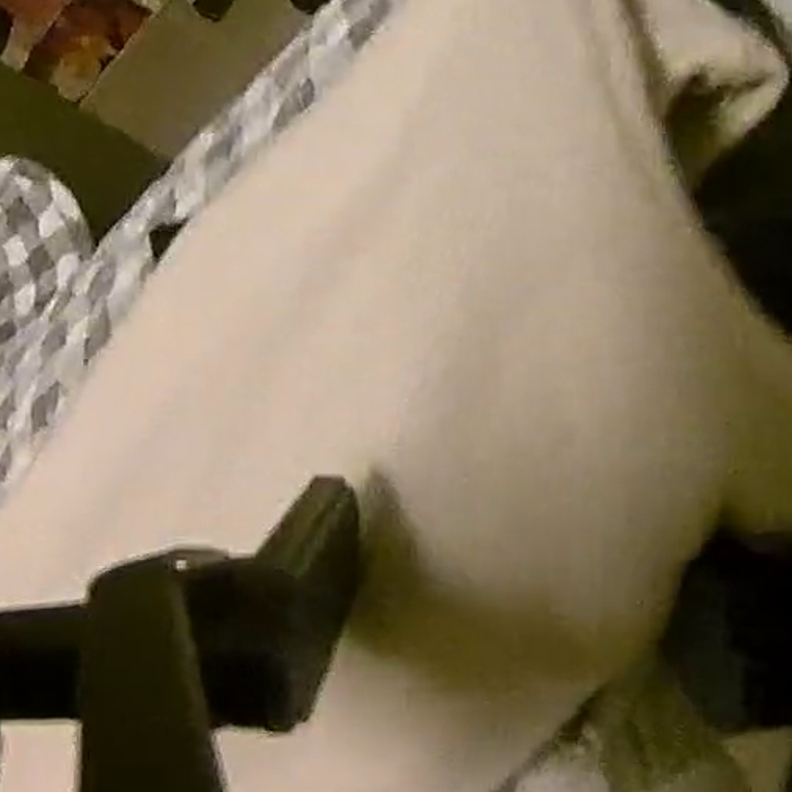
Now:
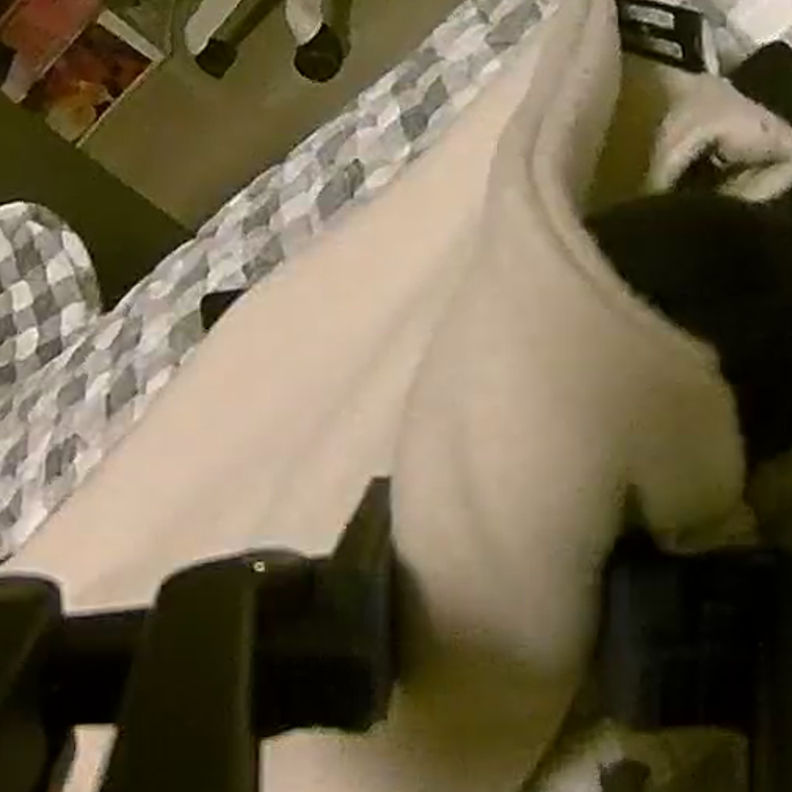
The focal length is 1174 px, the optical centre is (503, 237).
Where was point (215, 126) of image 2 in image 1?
[216, 68]
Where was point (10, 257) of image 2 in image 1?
[1, 215]
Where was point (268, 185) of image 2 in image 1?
[231, 114]
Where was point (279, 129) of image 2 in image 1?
hidden
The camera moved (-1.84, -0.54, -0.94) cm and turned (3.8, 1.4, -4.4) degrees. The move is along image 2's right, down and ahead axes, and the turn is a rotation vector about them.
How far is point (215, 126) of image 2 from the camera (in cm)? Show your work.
Match in image 1: (216, 68)
Lens distortion: small
With the camera's turn undone = (216, 68) rotated by (-3.8, -1.4, 4.4) degrees = (199, 123)
Parallax in x = 199 − 215 = -16 px
Pixels from centre = 199 − 503 = -304 px
Depth = (focal length × move right − pixels from centre × move ahead) / parallax = (1174 × (-1.84) − (-304) × (-0.94)) / (-16) = (-2160.16 − 285.76) / (-16) = -2445.92 / (-16) = 152.9 cm
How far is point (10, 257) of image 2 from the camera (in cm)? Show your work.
Match in image 1: (1, 215)
Lens distortion: too large to triangulate
Depth by eye ≈ 61.1 cm
